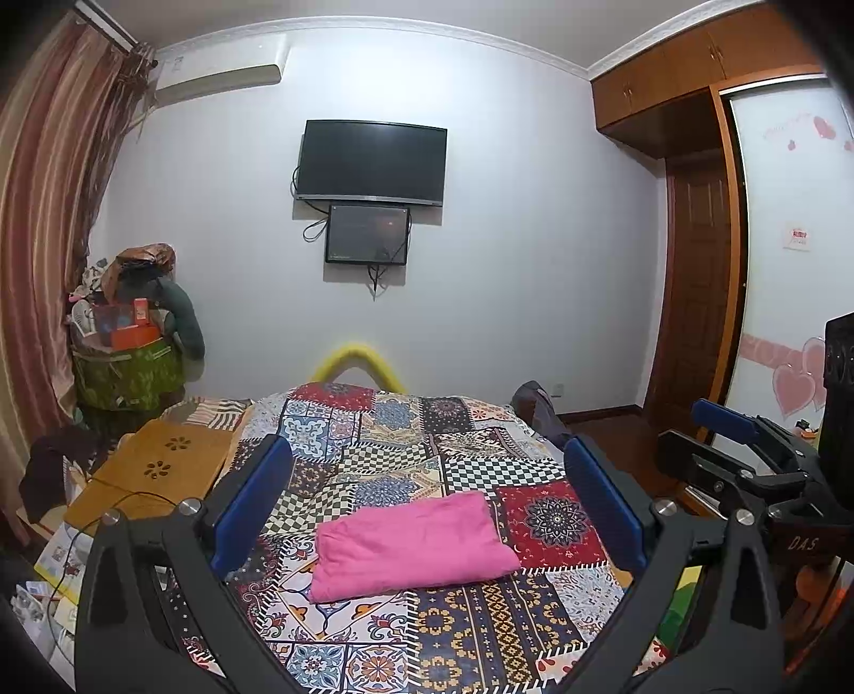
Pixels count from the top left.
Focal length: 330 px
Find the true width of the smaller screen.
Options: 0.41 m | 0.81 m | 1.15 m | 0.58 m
0.41 m
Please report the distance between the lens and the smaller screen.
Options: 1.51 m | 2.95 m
1.51 m
